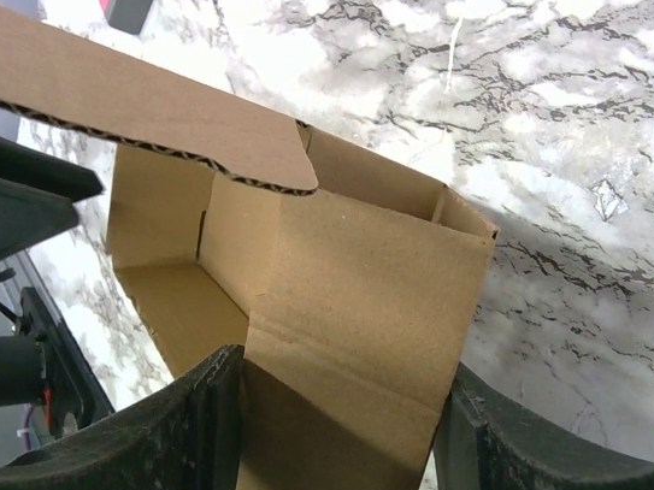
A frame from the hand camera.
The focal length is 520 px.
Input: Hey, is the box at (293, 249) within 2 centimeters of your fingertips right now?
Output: no
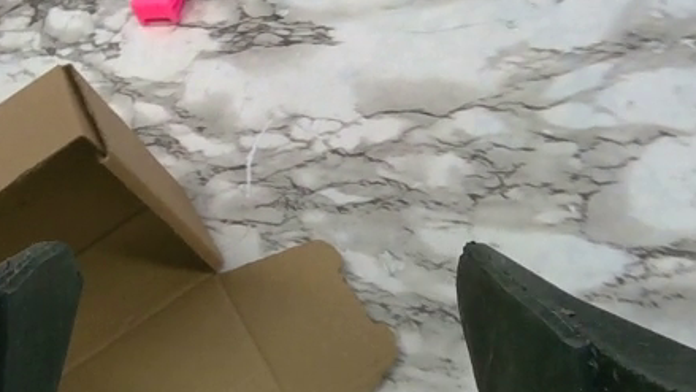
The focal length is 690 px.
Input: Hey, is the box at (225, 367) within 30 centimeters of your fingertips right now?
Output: yes
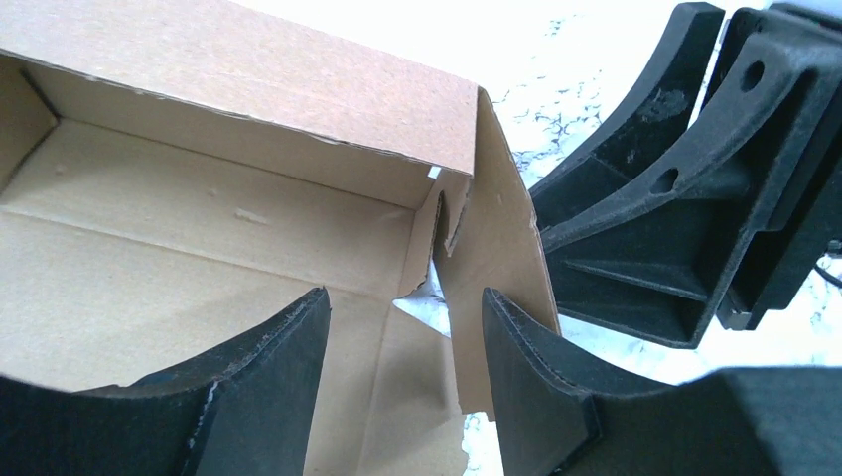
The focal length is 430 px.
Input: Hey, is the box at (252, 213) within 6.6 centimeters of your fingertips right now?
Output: no
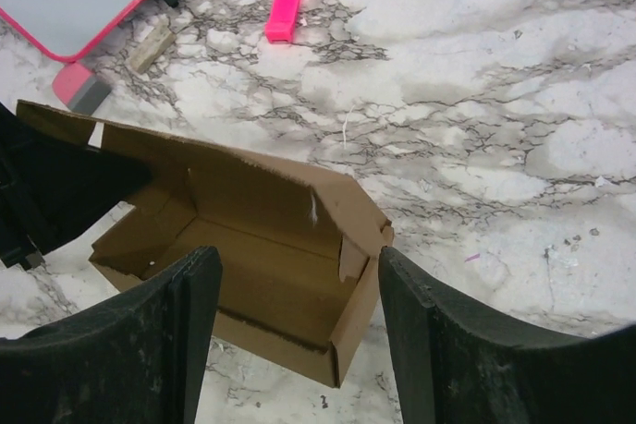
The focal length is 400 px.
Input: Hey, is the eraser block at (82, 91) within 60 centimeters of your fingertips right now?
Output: yes
